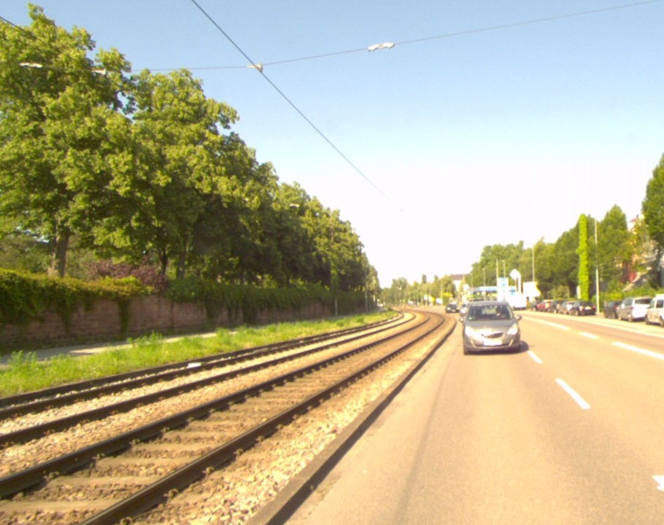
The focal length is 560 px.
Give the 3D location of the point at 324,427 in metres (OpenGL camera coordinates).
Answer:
(-0.01, -2.35, -8.14)

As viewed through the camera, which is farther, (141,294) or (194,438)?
(141,294)

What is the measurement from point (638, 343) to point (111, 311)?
21185 mm

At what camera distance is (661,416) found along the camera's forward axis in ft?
21.4

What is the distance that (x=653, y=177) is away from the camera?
3763 cm

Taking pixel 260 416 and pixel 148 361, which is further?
pixel 148 361

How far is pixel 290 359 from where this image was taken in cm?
1932

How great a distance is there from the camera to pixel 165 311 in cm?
3056

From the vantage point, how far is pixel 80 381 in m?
13.3

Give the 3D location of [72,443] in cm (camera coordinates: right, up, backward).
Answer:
(-329, -247, -859)

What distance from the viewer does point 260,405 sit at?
1066cm

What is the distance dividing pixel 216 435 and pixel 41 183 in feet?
82.3

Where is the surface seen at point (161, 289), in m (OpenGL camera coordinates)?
(-7.61, -1.46, -30.39)

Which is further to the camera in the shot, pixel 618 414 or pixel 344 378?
pixel 344 378

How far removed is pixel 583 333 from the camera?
23.1m

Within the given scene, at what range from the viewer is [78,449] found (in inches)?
320

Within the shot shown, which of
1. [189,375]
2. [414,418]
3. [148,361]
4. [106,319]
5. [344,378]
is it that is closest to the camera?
[414,418]

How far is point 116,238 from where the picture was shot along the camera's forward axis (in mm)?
29311

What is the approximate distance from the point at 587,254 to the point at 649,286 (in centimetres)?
2007

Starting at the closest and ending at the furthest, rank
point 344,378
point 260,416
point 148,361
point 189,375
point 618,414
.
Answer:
point 618,414 < point 260,416 < point 344,378 < point 189,375 < point 148,361

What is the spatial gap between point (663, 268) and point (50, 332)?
4518cm

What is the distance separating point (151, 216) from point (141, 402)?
2053 centimetres

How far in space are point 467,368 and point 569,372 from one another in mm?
2779
